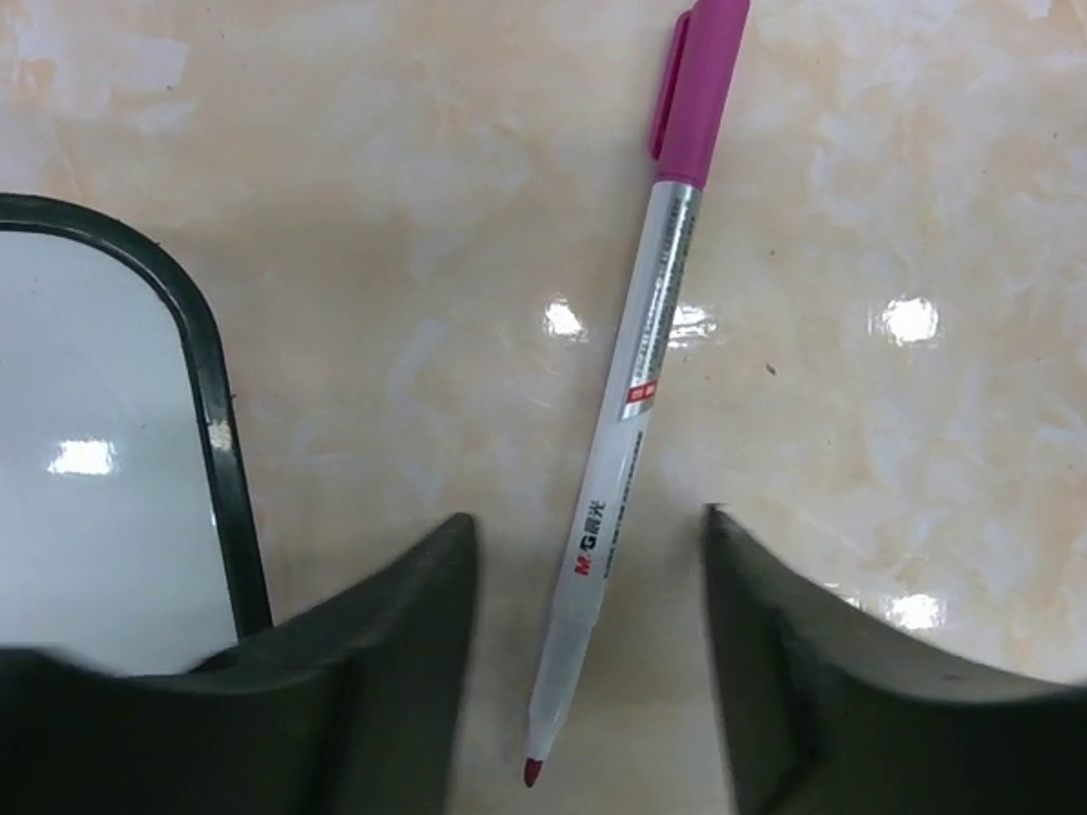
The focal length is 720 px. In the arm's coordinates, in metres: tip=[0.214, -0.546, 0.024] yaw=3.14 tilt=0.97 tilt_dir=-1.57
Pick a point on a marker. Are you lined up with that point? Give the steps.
Marker: pixel (706, 37)
Going straight down, the gripper lands at: (588, 530)
Error right in the image ≈ 0.026 m
Error up in the image ≈ 0.104 m
Image right, in the arm's axes = (cos(yaw), sin(yaw)) = (cos(3.14), sin(3.14)) = (-1.000, 0.002)
Image up, in the arm's axes = (-sin(yaw), cos(yaw)) = (-0.002, -1.000)
Move = error right × image right + error up × image up = 0.026 × (-1.000, 0.002) + 0.104 × (-0.002, -1.000) = (-0.026, -0.104) m
New position = tip + move = (0.214, -0.546) + (-0.026, -0.104) = (0.188, -0.650) m
Distance to move = √((-0.026)² + (-0.104)²) = 0.107 m
Lined up (within 0.02 m)? 0.107 ≥ 0.02, so no
